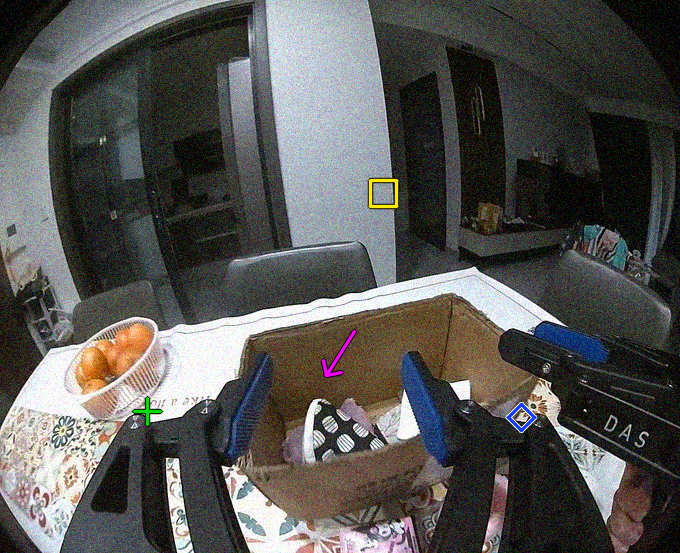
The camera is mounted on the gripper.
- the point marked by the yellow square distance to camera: 1360 mm
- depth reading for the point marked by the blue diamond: 256 mm
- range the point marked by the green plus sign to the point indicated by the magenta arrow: 329 mm
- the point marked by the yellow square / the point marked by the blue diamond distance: 1306 mm
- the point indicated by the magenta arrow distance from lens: 284 mm
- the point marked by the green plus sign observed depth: 322 mm
